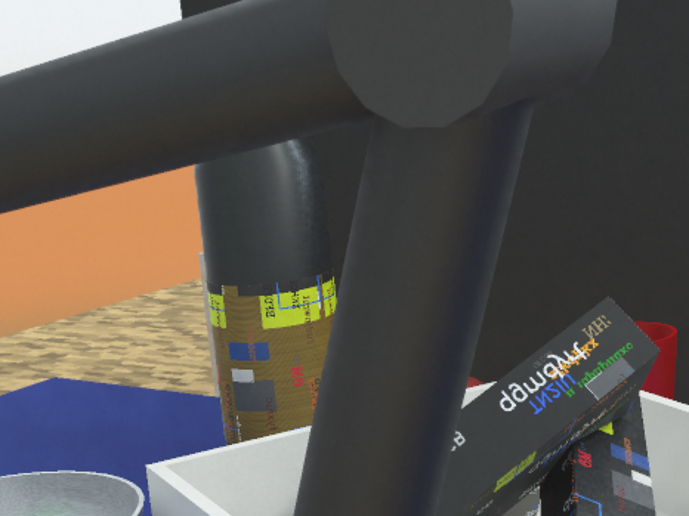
Operator: What's the camera-distance offset of pixel (184, 0) beyond the bottle seen at (266, 284)? Answer in cm.
Robot: 59.2
Operator: What's the camera-distance offset of pixel (340, 246) beyond pixel (141, 67)? Answer in cm.
Robot: 107.8
Operator: What's the camera-distance offset of pixel (476, 459) beyond pixel (195, 154)? Answer in cm.
Robot: 25.0
Operator: How far away from the viewer does pixel (300, 141) sit? Answer in cm.
Robot: 96.1
